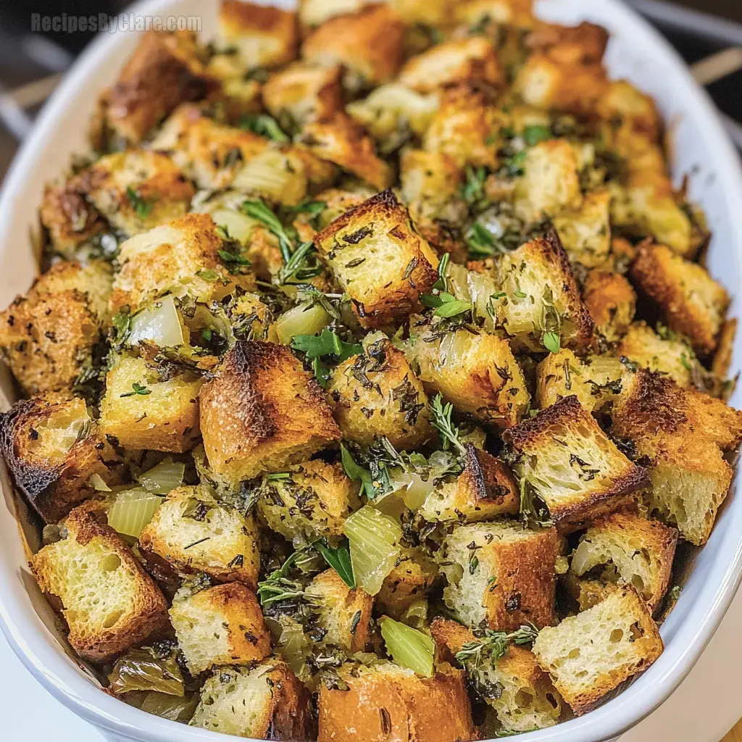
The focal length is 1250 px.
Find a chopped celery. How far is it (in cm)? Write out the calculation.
Position in the image: (372, 547)
Opposite edges: (369, 505), (373, 594)
Size in pixels = √((373 - 369)² + (594 - 505)²) = 89 px
Physical size ≈ 2.1 cm
Distance from the camera = focal length · physical size / size in pixels = 1250 · 2.1 / 89 = 29.5 cm
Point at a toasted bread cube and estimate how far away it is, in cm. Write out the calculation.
Position in the image: (98, 588)
Opposite edges: (63, 524), (132, 645)
Size in pixels = √((132 - 63)² + (645 - 524)²) = 139 px
Physical size ≈ 3.2 cm
Distance from the camera = focal length · physical size / size in pixels = 1250 · 3.2 / 139 = 28.8 cm
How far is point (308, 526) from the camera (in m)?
0.294
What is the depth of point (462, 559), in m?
0.290
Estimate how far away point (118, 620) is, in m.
0.283
